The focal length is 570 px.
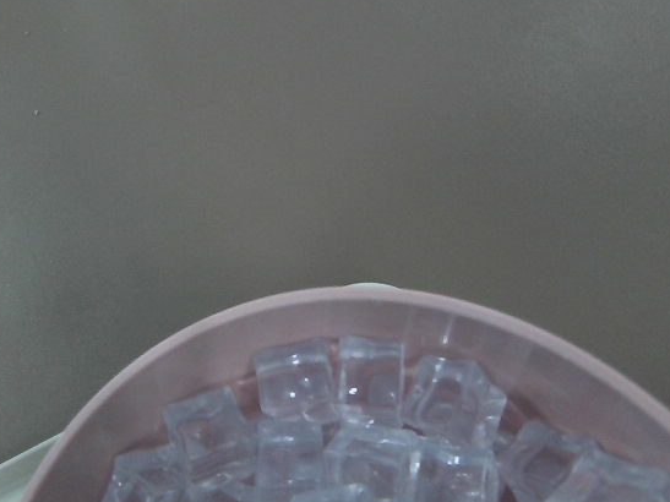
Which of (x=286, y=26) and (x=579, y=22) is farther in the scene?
(x=286, y=26)

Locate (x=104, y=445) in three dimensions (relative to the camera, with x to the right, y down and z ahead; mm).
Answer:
(-65, 55, 159)

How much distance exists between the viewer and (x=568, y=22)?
25.2 cm

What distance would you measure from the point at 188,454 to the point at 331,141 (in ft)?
0.51

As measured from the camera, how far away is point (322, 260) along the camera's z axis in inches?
9.99

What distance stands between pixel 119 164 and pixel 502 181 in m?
0.19

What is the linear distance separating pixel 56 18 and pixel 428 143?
0.24 m

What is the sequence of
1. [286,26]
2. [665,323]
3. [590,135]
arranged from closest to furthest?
[665,323]
[590,135]
[286,26]

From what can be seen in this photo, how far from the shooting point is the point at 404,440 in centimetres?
15.3

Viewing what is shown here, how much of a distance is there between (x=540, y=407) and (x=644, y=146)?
0.13 metres

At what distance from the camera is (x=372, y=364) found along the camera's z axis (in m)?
0.16

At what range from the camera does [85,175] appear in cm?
29.7

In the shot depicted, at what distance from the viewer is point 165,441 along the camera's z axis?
0.16 metres

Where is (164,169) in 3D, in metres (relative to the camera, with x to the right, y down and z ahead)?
(-0.086, -0.041, 0.286)

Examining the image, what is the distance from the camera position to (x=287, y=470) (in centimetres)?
15.6

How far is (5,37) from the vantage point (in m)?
0.34

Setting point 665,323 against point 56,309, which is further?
point 56,309

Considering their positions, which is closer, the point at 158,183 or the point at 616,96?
the point at 616,96

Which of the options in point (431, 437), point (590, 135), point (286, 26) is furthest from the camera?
point (286, 26)

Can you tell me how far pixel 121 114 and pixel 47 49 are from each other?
0.07 metres

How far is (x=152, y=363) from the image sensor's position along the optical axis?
0.492ft

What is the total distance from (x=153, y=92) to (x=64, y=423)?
0.17 metres

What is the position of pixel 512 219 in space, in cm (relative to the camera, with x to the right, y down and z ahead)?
(7.3, -1.3, 23.8)
